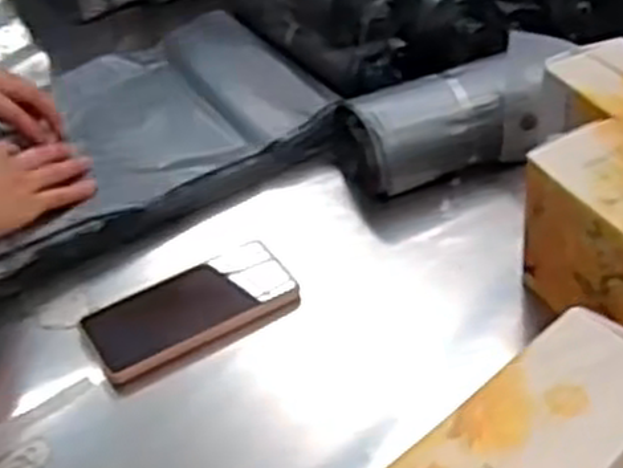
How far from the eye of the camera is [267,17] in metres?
1.046

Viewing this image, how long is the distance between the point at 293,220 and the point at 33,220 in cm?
22.1

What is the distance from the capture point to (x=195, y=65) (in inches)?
40.82

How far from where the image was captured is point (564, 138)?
723mm

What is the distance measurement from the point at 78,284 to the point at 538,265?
38.6 cm

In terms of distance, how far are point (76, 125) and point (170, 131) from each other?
0.098 meters

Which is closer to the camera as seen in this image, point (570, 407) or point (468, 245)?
point (570, 407)

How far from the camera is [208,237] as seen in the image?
2.862 ft

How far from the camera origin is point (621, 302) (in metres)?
0.679

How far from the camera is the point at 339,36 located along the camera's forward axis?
936 millimetres

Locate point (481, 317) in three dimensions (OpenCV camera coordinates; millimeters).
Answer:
(138, 67, 780)

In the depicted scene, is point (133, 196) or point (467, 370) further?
point (133, 196)

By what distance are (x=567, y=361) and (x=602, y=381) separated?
0.97 inches

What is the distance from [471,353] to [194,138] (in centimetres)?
36.6

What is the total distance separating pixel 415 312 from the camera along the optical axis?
794mm

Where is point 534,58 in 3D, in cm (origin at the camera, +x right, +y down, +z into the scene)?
(20.0, -15.7, 85.9)

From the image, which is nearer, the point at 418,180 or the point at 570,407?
the point at 570,407

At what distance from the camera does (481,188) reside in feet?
2.942

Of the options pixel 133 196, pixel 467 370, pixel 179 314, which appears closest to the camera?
pixel 467 370

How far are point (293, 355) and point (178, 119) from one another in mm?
326

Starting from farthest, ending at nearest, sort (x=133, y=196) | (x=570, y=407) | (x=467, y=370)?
(x=133, y=196) → (x=467, y=370) → (x=570, y=407)

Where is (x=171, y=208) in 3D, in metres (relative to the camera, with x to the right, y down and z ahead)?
(-0.123, -0.023, 0.892)

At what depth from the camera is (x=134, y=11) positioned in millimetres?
1224
